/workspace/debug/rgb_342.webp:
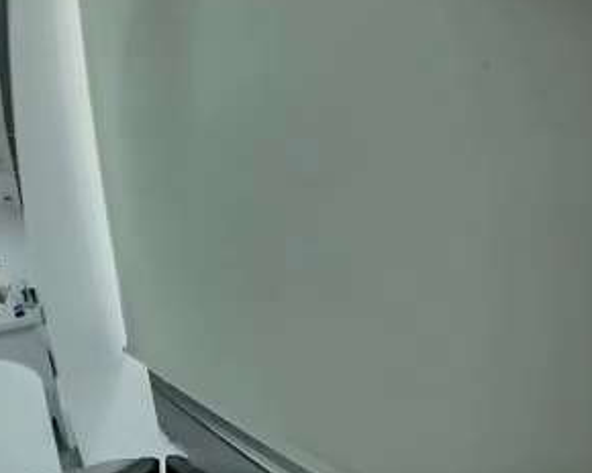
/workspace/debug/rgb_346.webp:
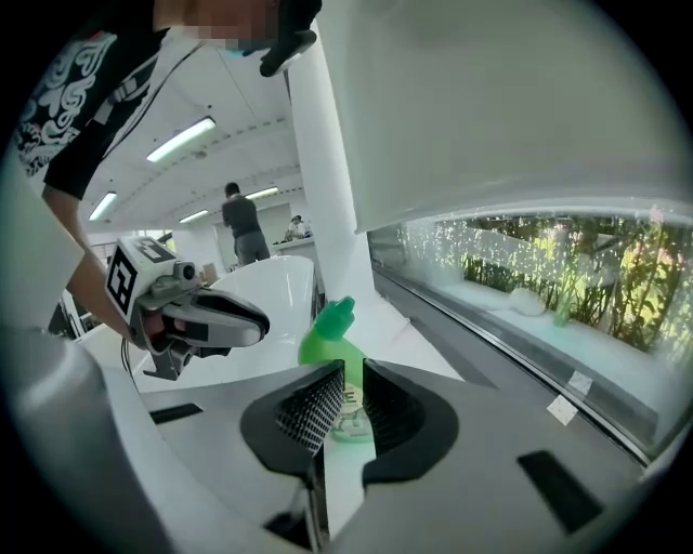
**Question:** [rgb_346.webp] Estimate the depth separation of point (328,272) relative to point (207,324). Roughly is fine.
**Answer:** roughly 60 centimetres

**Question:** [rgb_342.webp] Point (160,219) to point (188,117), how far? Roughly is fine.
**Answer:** roughly 16 centimetres

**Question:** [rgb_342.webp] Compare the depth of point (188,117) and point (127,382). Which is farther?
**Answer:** point (127,382)

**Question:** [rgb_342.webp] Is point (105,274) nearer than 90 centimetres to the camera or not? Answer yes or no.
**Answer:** yes

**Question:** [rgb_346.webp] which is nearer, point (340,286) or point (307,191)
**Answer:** point (307,191)

